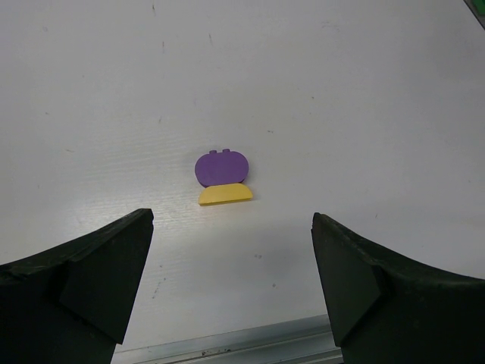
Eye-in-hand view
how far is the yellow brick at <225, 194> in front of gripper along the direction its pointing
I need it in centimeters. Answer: 12.9
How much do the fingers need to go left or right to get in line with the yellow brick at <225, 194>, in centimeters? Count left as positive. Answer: +1.5
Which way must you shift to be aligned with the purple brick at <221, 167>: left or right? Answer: left
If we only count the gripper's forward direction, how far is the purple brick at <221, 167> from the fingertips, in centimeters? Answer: 15.5
